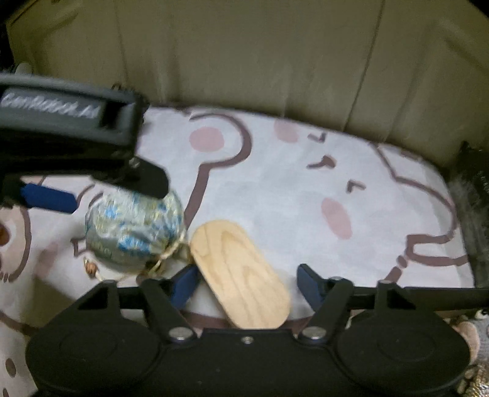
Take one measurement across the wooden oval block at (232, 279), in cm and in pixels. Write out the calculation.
Real size ≈ 4.3 cm
Opposite edges: (212, 292), (266, 260)
Size in the image = √((266 − 212)² + (292 − 260)²) = 63 px
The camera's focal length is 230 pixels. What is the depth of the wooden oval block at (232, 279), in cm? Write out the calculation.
Distance from the camera = focal length × real size ÷ size in the image = 230 × 4.3 ÷ 63 = 15.7 cm
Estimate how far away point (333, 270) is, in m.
0.179
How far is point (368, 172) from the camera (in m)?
0.251
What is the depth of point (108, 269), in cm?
16.4
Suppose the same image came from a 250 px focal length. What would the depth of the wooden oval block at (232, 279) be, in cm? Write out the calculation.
Distance from the camera = focal length × real size ÷ size in the image = 250 × 4.3 ÷ 63 = 17.1 cm
